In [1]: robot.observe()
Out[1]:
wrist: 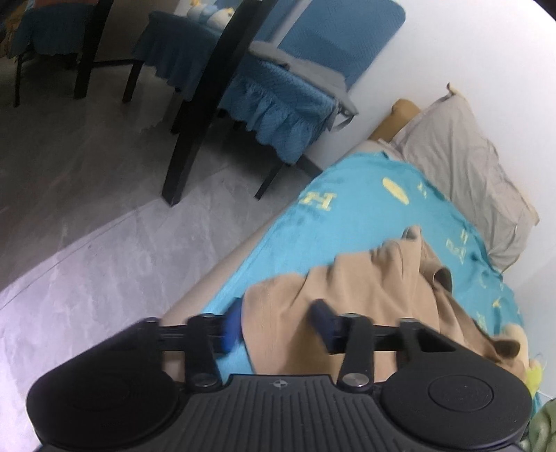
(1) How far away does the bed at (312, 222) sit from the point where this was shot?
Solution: about 26.6 centimetres
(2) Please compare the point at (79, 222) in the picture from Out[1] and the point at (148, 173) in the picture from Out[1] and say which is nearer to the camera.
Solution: the point at (79, 222) in the picture from Out[1]
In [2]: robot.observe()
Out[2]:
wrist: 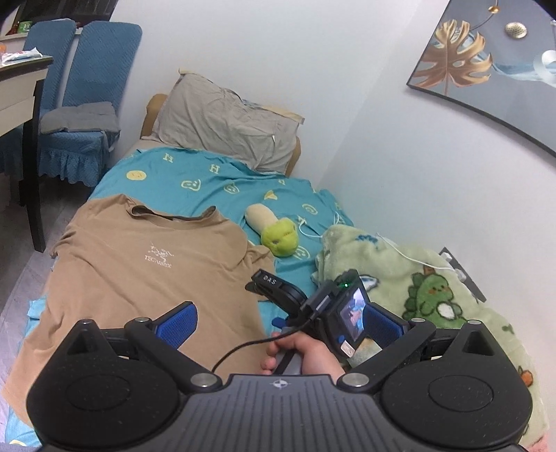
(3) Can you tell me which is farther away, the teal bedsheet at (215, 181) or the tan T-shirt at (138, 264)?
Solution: the teal bedsheet
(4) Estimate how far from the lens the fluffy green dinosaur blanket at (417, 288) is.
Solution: about 51.6 centimetres
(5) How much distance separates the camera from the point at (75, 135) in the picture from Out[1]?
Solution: about 61.6 centimetres
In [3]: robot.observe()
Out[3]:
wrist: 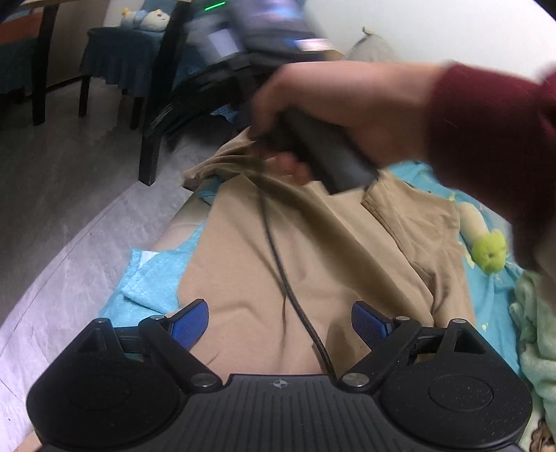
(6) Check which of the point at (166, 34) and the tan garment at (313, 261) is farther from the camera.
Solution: the point at (166, 34)
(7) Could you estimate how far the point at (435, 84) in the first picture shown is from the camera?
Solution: about 73.6 centimetres
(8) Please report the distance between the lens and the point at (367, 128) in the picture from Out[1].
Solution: about 95.1 centimetres
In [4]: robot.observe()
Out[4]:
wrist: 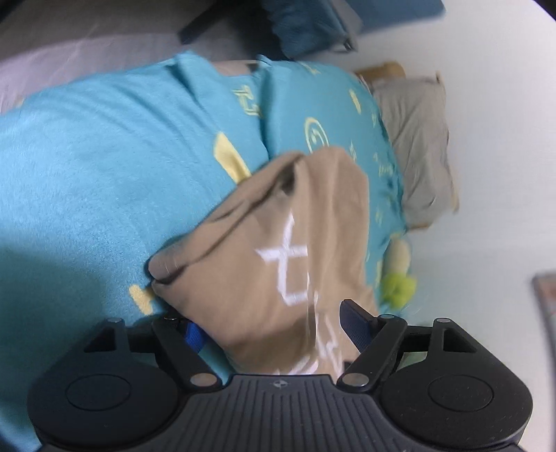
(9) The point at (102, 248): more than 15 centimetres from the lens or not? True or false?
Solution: false
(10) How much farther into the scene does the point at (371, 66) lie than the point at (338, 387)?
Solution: about 83.1 centimetres
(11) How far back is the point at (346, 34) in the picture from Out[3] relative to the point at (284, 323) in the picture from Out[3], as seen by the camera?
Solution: about 66.4 centimetres
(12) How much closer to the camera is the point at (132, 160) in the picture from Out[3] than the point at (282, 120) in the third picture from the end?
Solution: 41.6 centimetres
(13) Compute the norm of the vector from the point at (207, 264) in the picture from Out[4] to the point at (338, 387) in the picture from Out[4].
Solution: about 8.2 centimetres
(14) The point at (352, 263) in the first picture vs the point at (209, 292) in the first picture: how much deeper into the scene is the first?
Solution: about 3.1 centimetres
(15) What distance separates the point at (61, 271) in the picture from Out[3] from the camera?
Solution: about 45.6 centimetres
